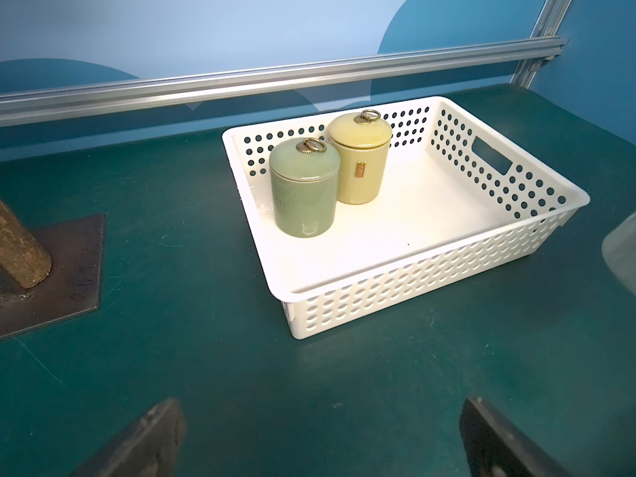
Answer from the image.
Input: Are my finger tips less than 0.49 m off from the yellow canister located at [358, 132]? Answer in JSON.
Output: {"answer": true}
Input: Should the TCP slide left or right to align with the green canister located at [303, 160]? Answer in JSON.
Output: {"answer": "left"}
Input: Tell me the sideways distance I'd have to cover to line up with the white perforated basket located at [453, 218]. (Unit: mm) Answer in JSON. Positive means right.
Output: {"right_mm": 172}
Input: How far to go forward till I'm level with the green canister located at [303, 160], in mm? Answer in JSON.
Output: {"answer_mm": 245}
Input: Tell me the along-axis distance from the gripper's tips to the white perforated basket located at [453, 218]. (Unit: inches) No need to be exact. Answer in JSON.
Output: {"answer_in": 11}
